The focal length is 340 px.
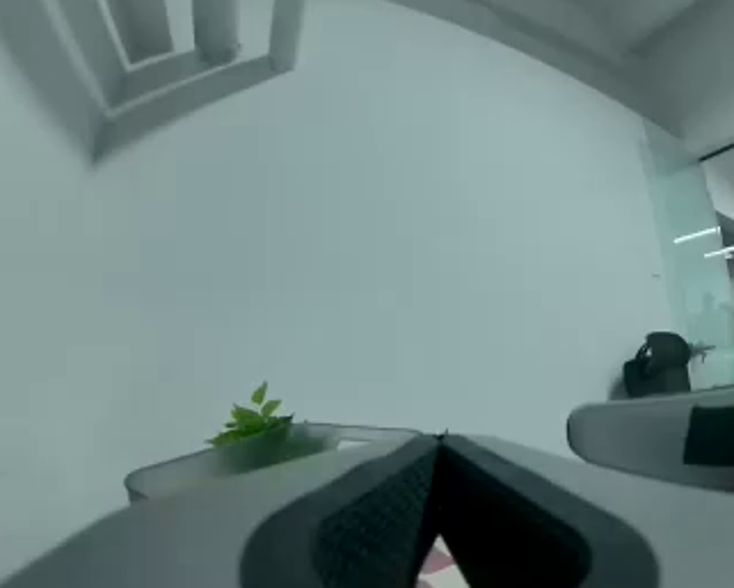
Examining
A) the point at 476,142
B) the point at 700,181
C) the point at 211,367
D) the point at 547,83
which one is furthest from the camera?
the point at 700,181

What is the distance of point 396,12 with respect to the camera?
3.905ft

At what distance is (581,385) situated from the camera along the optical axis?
1109mm

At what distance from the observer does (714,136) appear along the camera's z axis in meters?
1.425

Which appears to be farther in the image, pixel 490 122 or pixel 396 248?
pixel 490 122

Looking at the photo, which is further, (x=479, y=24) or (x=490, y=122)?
(x=479, y=24)

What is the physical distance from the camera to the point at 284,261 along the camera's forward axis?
36.64 inches

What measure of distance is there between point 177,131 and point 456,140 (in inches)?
36.08

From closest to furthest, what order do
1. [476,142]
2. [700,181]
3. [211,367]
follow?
[211,367] < [476,142] < [700,181]

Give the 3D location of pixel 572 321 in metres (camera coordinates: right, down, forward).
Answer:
(0.769, 0.114, 1.143)

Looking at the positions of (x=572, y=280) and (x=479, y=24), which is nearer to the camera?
(x=572, y=280)

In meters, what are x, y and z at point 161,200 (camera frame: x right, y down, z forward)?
(-0.564, -0.243, 0.873)

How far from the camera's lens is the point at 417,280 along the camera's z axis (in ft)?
3.331

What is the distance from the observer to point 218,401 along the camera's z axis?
0.834 metres

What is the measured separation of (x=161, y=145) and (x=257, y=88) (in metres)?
0.343

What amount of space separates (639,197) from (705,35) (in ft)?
5.236

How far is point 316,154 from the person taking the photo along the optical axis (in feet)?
3.287

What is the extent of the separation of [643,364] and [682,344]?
0.269 meters

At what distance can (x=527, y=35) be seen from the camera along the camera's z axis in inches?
62.89

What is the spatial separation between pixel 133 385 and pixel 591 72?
2797mm

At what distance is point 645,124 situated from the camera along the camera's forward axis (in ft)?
5.091

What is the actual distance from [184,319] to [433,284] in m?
0.692

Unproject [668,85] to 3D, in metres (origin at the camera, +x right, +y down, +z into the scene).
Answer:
(2.196, -1.573, 1.673)
